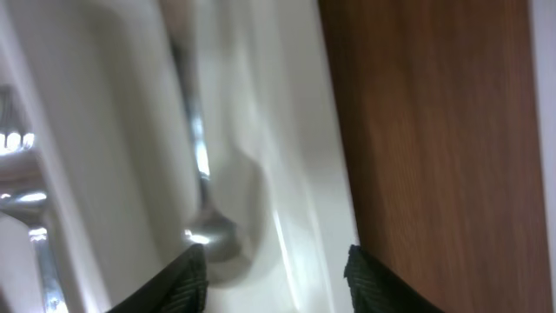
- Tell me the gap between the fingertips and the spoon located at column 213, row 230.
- 8.6 cm
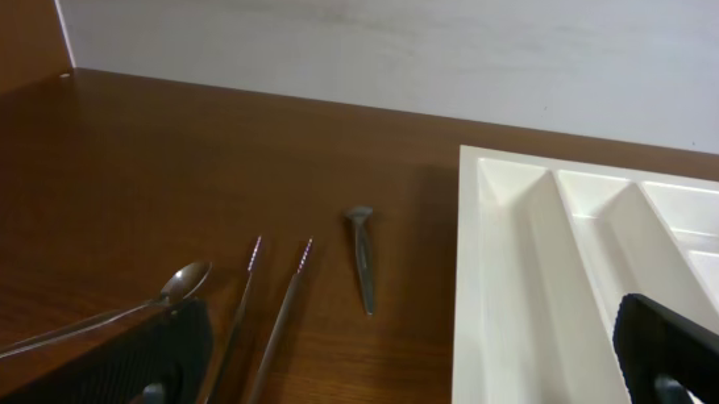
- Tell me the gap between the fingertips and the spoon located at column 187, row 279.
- 27.2 cm
